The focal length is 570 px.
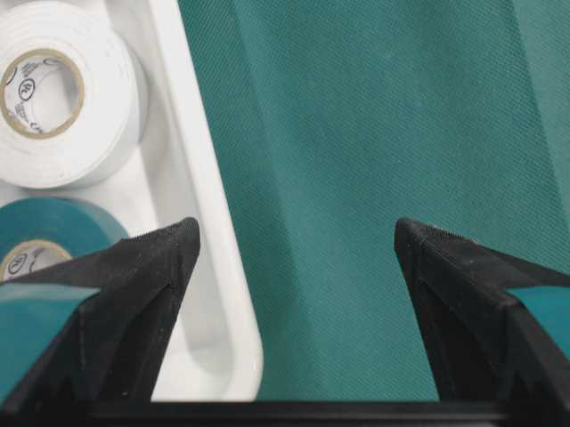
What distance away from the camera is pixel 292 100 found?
23.3 centimetres

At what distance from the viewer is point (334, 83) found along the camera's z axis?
23.1cm

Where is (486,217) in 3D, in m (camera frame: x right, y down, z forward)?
(0.082, 0.003, 0.220)

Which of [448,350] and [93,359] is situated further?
[448,350]

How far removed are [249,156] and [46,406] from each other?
15.8 centimetres

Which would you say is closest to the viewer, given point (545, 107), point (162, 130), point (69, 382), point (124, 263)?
point (69, 382)

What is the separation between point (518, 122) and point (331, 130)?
0.237 feet

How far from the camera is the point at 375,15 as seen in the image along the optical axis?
229mm

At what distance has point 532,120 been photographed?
21.8 centimetres

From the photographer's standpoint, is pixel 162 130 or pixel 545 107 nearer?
pixel 545 107

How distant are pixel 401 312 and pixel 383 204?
4.4 cm

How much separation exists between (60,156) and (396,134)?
13.4 centimetres

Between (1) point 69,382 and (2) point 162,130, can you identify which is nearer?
(1) point 69,382

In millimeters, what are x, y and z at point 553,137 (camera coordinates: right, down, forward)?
(106, -28, 217)

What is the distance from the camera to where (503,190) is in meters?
0.219

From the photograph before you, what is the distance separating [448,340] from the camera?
0.424 feet

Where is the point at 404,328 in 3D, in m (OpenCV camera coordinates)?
(0.051, 0.047, 0.224)

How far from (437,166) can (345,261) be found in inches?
2.07

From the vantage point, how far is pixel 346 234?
0.229 m

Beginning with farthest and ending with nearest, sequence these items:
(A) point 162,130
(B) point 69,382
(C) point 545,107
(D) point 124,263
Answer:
(A) point 162,130
(C) point 545,107
(D) point 124,263
(B) point 69,382

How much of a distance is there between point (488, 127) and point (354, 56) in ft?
0.196

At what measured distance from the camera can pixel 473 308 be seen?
10.4cm

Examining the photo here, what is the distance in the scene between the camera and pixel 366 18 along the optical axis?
0.229 meters
